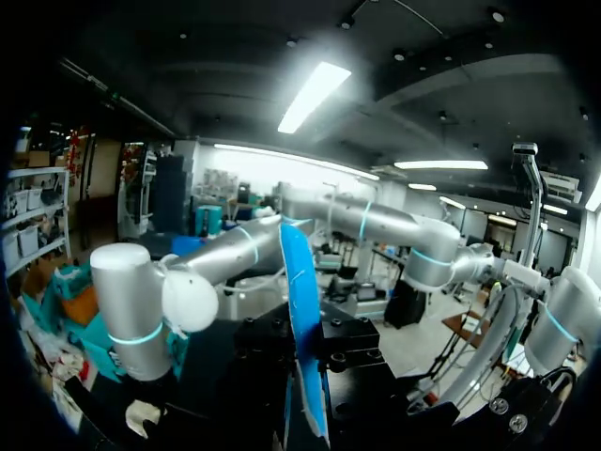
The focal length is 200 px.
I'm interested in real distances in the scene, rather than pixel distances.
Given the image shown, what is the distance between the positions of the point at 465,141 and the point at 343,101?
2.802 m

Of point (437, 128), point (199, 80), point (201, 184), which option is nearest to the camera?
point (199, 80)

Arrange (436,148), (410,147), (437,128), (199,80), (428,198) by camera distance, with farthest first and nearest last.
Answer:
1. (428,198)
2. (410,147)
3. (436,148)
4. (437,128)
5. (199,80)

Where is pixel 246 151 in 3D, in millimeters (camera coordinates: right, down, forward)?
(-1958, -2525, 5599)

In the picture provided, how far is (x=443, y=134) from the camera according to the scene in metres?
2.984

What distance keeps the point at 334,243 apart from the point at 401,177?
371.9 centimetres

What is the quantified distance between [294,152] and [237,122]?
2.003 m

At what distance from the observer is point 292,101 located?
2040 mm

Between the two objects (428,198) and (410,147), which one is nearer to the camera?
(410,147)

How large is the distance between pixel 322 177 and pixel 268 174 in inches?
70.81

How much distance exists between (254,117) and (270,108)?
88.0cm

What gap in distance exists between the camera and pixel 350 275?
8.291ft

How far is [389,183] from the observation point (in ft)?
21.904

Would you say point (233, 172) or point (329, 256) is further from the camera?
point (233, 172)

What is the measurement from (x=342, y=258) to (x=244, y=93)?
386.9 centimetres

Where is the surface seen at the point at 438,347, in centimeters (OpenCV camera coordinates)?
(143.4, 127.6, 159.4)

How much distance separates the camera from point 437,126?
288.2cm

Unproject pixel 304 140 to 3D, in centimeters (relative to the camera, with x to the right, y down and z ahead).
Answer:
(-14.5, -283.3, 562.9)

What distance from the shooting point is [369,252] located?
2.233 m

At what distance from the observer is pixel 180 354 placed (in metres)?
0.427

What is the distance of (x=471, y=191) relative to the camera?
5.475m

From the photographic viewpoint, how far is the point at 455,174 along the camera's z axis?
4.243 meters

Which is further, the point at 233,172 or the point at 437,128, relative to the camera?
the point at 233,172
